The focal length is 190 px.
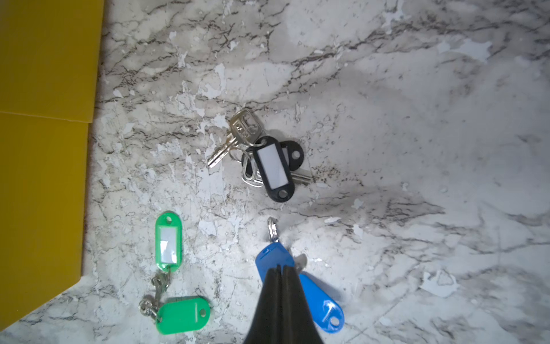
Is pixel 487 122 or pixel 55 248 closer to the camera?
pixel 487 122

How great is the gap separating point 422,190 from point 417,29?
10.3 centimetres

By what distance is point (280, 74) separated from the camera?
14.3cm

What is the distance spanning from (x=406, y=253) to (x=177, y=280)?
0.623ft

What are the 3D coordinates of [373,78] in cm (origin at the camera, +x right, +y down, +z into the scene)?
(6.8, -6.1, 13.6)

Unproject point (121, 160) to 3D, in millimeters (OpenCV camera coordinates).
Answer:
(-134, -9, 166)

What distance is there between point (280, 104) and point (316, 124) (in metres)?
0.031

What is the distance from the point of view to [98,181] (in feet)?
0.559

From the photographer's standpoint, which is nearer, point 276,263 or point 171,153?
point 276,263

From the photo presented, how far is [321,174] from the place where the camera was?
0.481 feet

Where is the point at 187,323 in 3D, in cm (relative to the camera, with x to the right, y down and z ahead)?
(-7.7, 12.2, 16.5)

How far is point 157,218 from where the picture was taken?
0.166 metres

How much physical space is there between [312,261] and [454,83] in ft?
0.507

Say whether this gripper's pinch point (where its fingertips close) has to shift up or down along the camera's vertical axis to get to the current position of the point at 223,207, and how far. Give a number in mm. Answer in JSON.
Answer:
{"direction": "up", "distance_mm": 22}

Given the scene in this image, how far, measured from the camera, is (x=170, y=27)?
15.0 cm

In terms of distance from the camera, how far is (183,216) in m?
0.163

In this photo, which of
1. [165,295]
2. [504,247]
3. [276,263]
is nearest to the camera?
[276,263]

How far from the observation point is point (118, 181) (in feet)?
0.551

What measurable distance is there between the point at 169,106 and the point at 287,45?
0.103m

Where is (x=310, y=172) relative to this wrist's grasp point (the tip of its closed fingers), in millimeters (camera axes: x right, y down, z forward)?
(26, -49, 52)

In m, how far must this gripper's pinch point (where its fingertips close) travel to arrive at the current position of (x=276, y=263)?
0.020

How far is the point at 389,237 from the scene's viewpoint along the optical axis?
0.474 feet

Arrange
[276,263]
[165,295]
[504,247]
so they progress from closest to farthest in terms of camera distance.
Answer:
[276,263], [504,247], [165,295]

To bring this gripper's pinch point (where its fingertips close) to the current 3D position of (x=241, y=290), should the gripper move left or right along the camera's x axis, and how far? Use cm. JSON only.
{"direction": "left", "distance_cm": 3.1}

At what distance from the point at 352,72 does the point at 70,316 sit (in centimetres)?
32.7

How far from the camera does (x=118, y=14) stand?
6.05 inches

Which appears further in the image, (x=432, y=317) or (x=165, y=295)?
(x=165, y=295)
